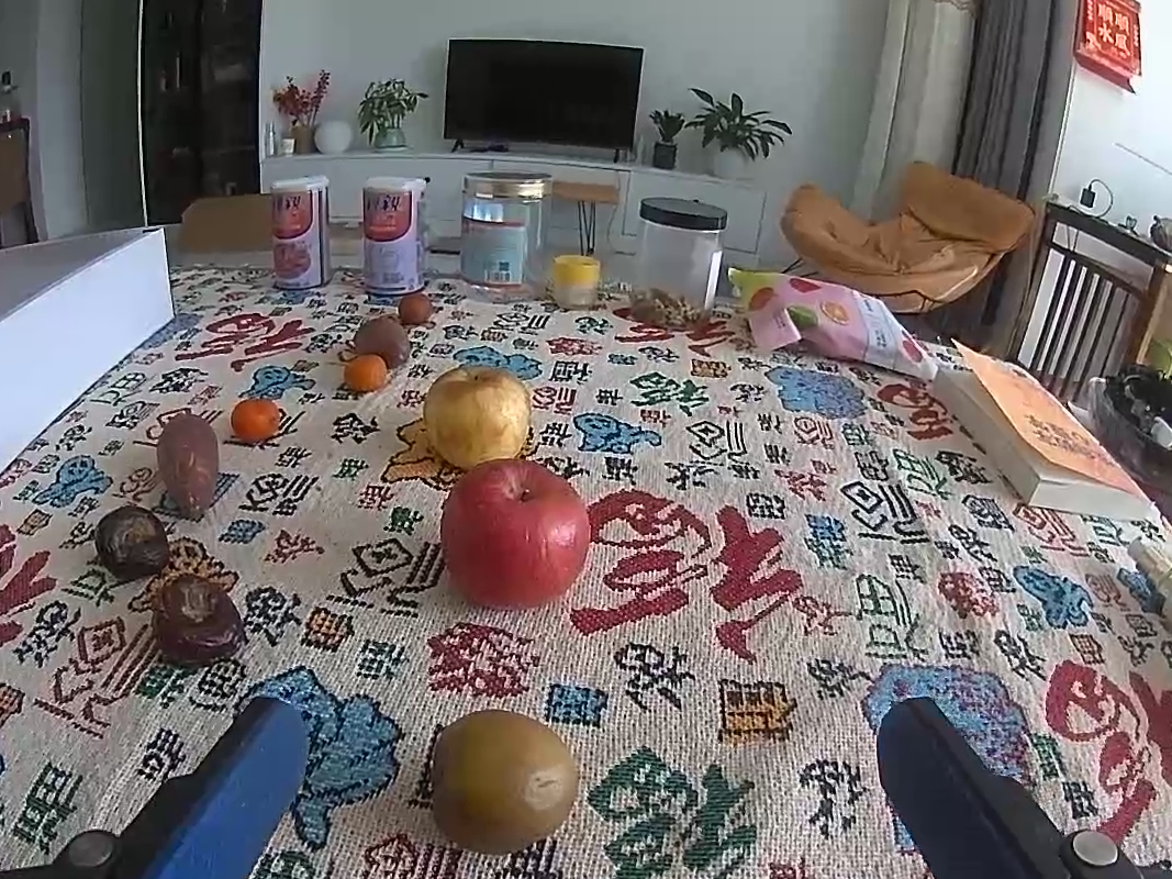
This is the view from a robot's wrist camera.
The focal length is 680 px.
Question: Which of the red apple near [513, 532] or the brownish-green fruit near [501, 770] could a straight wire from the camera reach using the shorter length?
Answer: the brownish-green fruit

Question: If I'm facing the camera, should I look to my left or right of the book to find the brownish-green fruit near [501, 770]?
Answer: right

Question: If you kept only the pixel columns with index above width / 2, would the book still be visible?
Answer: yes

